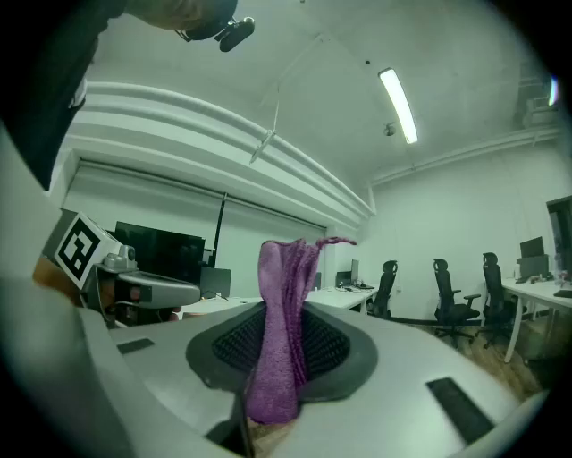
nearer to lens (the spot at (173, 171) / the spot at (293, 327)):
spot at (293, 327)
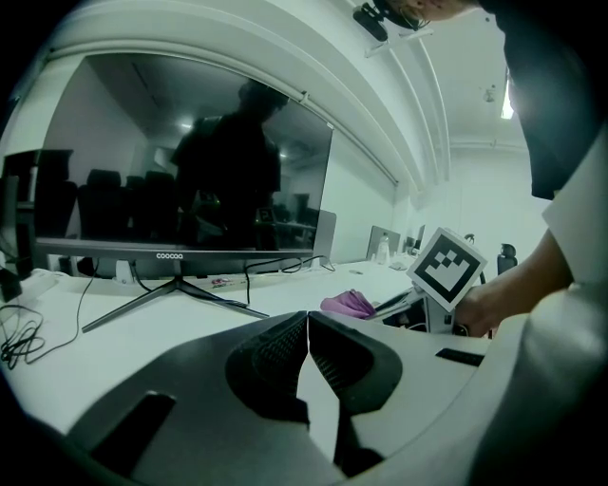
nearer to lens (the cloth @ (347, 305) / the spot at (313, 239)):
cloth @ (347, 305)
